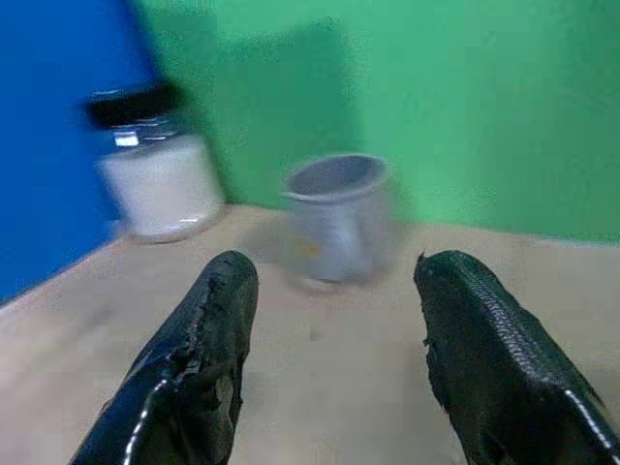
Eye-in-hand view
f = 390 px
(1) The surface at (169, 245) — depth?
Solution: 448 mm
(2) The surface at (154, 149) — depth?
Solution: 415 mm
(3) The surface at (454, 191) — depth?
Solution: 344 mm
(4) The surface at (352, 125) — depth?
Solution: 363 mm
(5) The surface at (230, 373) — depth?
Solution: 74 mm
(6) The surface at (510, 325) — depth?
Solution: 66 mm
